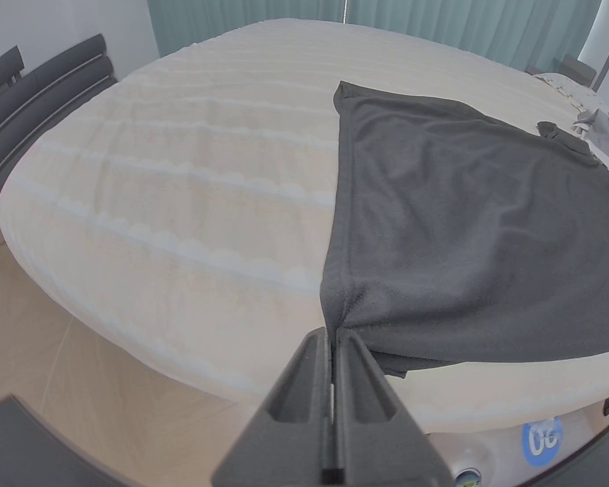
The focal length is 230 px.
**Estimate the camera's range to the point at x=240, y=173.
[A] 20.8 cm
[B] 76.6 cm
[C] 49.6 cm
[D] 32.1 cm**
A

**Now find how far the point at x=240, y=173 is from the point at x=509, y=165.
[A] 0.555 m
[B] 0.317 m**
B

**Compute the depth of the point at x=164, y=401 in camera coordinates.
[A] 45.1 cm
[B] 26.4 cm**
A

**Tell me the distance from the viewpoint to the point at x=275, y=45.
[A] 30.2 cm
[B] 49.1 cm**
B

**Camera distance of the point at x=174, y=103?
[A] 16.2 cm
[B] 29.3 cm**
B

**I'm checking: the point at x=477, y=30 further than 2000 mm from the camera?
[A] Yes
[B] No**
B

